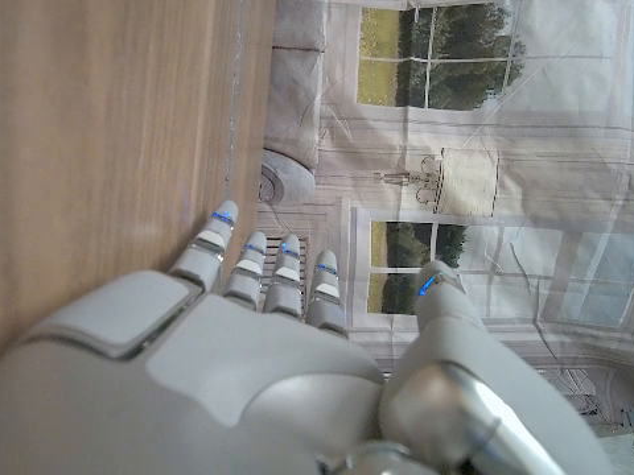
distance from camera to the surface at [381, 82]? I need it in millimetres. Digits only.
547
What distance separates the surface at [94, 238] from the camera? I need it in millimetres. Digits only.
88
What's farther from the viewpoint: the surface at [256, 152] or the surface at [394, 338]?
surface at [394, 338]
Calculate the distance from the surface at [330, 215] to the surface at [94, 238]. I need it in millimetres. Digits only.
483
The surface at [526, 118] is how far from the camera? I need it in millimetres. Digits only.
551
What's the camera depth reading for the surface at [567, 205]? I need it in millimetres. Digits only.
571
